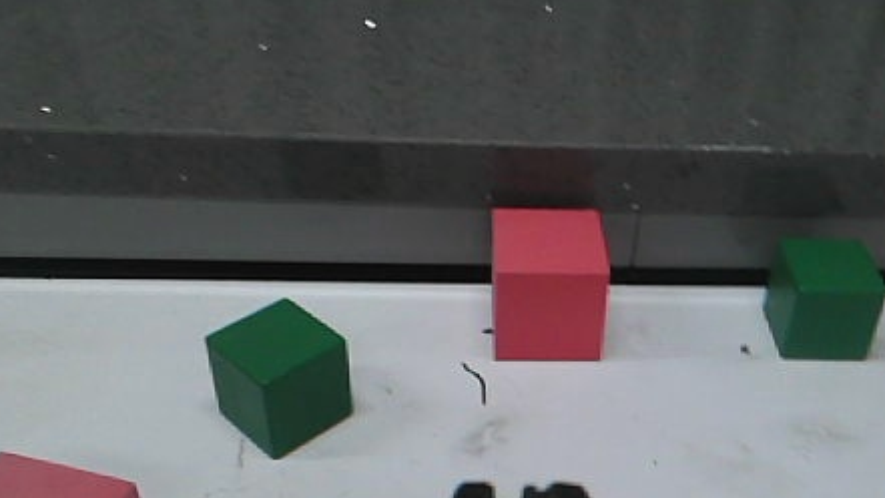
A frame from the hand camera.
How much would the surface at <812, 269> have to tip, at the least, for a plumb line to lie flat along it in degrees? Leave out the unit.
87
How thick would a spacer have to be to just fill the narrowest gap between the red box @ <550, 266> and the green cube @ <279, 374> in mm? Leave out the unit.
83
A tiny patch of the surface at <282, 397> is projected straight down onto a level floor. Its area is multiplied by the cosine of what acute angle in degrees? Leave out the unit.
89
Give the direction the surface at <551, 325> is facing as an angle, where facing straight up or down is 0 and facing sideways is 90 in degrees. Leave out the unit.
89
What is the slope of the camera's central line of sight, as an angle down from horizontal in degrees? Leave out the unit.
34
